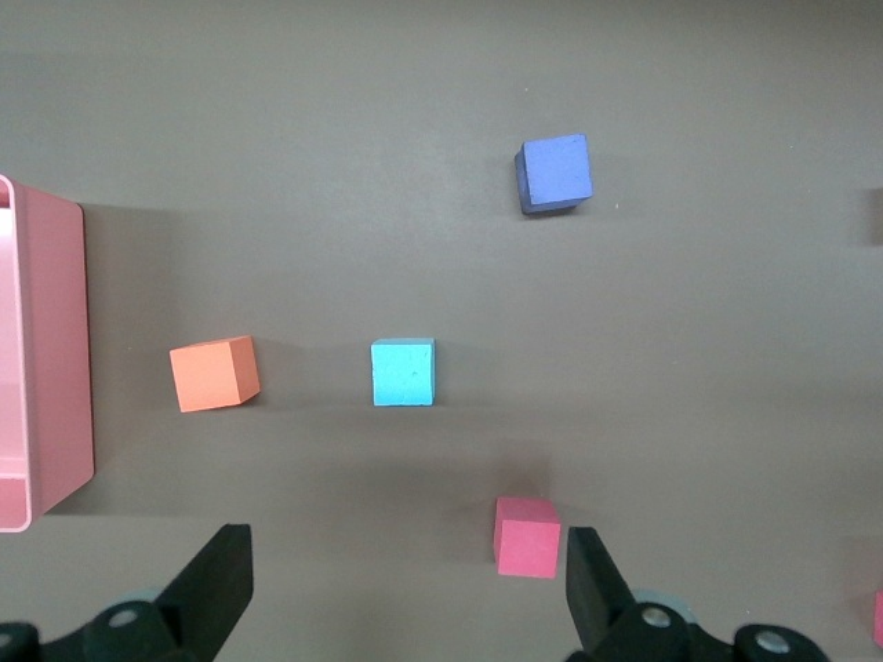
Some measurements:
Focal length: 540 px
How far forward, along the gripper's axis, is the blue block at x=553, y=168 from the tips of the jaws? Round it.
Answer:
about 14 in
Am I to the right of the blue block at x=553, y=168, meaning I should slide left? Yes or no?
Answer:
no
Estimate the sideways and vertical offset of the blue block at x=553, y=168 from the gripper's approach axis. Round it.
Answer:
4 in to the right, 7 in up
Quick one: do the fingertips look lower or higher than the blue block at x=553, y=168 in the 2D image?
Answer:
lower
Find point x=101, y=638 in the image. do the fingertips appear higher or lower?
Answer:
higher
